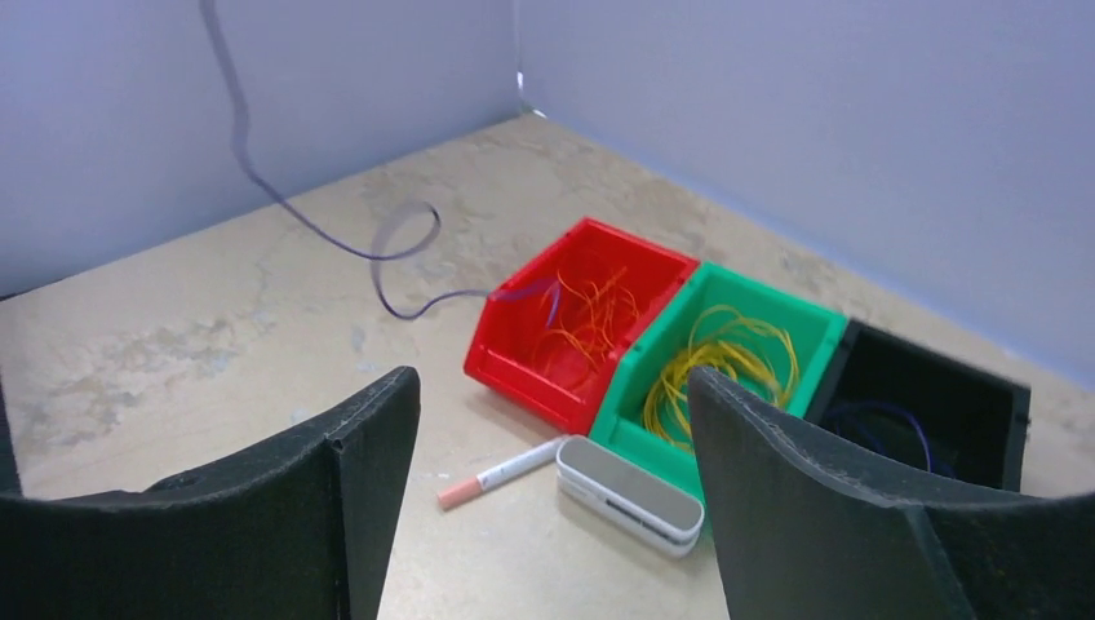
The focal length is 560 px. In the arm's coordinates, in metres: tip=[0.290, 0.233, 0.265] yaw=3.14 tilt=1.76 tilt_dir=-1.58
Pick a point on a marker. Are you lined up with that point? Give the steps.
Marker: at (537, 457)
Going straight down, the gripper lands: below the image
Gap right in the image ≈ -0.018 m
Gap up in the image ≈ 0.147 m
Image right, in the arm's axes = (cos(yaw), sin(yaw)) = (cos(3.14), sin(3.14)) = (-1.000, 0.002)
Image up, in the arm's axes = (-sin(yaw), cos(yaw)) = (-0.002, -1.000)
Move = gap right × image right + gap up × image up = -0.018 × (-1.000, 0.002) + 0.147 × (-0.002, -1.000) = (0.018, -0.147) m
Goal = tip + move = (0.290, 0.233) + (0.018, -0.147) = (0.308, 0.086) m
Distance to move = √(0.018² + (-0.147)²) = 0.148 m
Lined up (within 0.02 m)? 0.148 ≥ 0.02, so no
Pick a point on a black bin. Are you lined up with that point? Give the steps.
Black bin: at (899, 394)
Going straight down, the gripper lands: below the image
Gap right in the image ≈ 0.259 m
Gap up in the image ≈ 0.180 m
Image right, in the arm's axes = (cos(yaw), sin(yaw)) = (cos(3.14), sin(3.14)) = (-1.000, 0.002)
Image up, in the arm's axes = (-sin(yaw), cos(yaw)) = (-0.002, -1.000)
Move = gap right × image right + gap up × image up = 0.259 × (-1.000, 0.002) + 0.180 × (-0.002, -1.000) = (-0.259, -0.179) m
Goal = tip + move = (0.290, 0.233) + (-0.259, -0.179) = (0.031, 0.054) m
Distance to move = √((-0.259)² + (-0.179)²) = 0.315 m
Lined up (within 0.02 m)? 0.315 ≥ 0.02, so no
